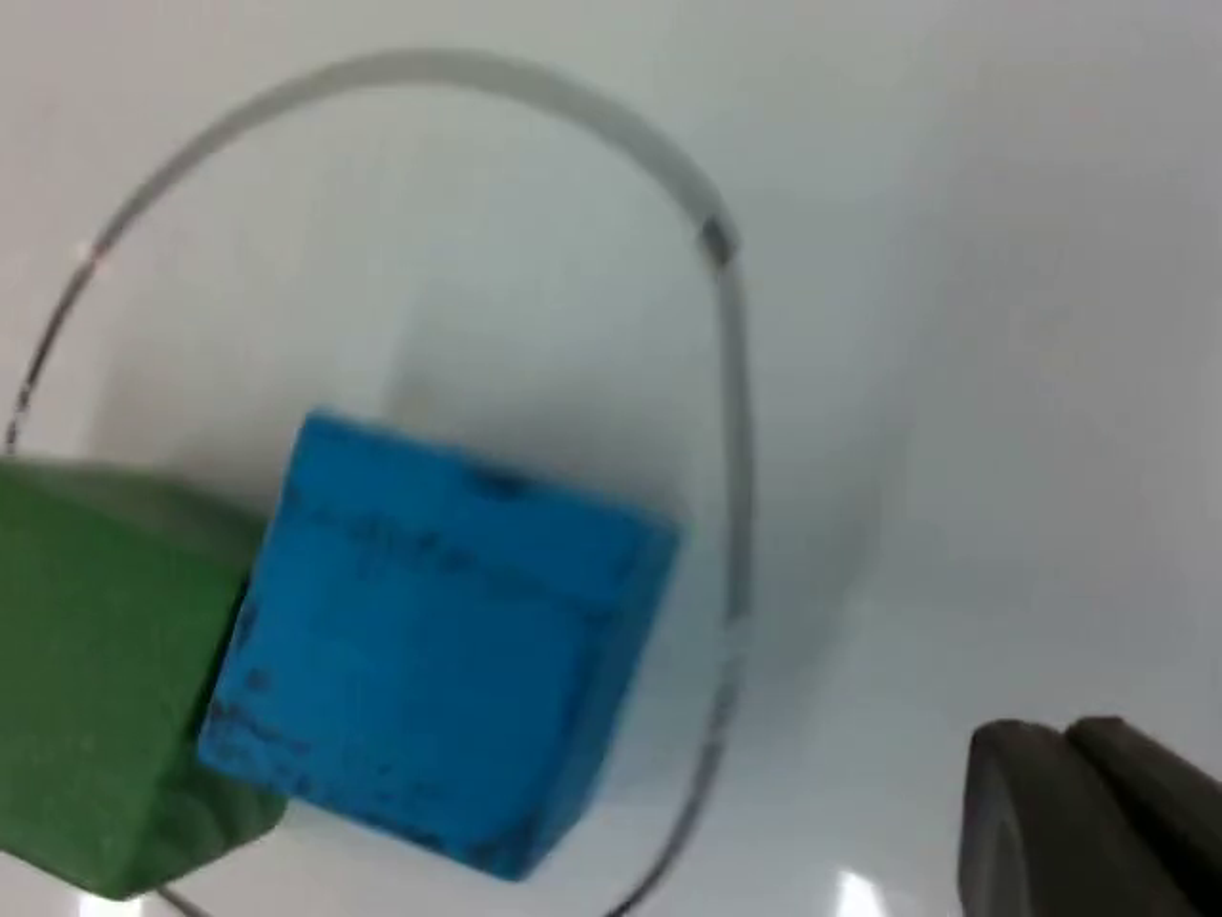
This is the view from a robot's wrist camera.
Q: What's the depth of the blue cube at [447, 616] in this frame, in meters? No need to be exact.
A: It's 0.17 meters away.
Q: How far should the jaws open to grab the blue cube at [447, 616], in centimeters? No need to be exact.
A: About 6 centimeters.
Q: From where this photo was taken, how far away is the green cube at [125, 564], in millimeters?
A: It's about 182 millimeters away.
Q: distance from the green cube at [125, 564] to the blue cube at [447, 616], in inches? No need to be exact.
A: I get 2 inches.
